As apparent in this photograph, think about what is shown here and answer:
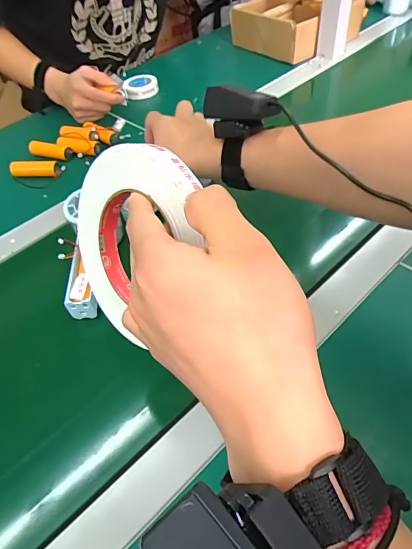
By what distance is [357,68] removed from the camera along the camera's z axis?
4.696 feet

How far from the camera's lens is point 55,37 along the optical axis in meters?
0.783

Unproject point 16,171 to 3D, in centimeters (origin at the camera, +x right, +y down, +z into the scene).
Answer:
(-28.3, -15.4, 60.8)

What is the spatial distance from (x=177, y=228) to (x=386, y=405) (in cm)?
25.1

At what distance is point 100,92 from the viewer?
65.1cm

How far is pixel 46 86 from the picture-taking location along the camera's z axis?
70.1 centimetres

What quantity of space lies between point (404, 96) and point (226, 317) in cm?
181.3

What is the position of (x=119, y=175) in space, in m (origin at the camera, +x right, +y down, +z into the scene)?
(-0.053, -0.061, 0.252)

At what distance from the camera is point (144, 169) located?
0.235m

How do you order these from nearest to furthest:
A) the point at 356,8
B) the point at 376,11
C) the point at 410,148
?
the point at 410,148
the point at 356,8
the point at 376,11

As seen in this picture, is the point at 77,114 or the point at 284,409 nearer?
the point at 284,409

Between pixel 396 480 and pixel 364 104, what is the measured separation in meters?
1.611

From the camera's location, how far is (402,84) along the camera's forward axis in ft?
5.155

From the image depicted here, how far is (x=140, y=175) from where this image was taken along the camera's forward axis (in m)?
0.239

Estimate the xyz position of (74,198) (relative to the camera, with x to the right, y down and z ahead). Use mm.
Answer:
(-150, -87, 465)

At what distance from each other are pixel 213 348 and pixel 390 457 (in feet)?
0.777

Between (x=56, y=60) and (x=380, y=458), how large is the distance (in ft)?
2.993

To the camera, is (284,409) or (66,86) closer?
(284,409)

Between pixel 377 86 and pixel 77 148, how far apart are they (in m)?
1.372

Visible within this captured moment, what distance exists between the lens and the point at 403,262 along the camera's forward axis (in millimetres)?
431

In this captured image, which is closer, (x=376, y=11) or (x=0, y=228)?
(x=0, y=228)

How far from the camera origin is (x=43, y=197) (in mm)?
574

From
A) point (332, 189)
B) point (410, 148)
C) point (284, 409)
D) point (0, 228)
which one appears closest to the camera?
point (284, 409)
